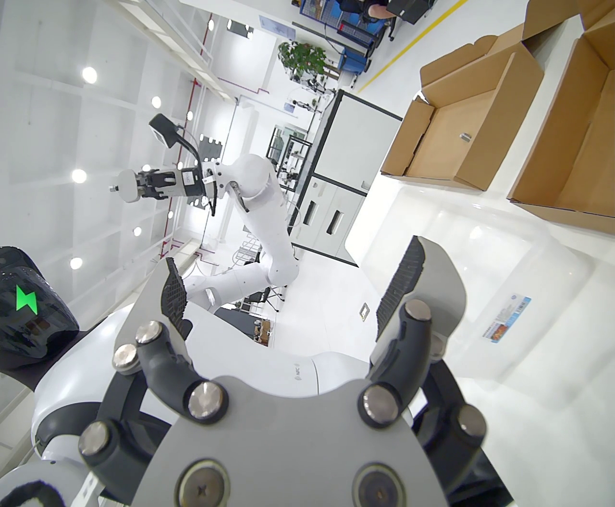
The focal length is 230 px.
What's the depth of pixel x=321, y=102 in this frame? 4.94m
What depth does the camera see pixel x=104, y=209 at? 3.94m
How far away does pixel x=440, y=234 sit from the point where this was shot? 0.45m
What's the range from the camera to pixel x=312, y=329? 2.99m
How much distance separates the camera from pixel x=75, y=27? 2.40m
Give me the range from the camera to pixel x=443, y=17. 2.06m
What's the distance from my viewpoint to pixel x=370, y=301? 1.97m
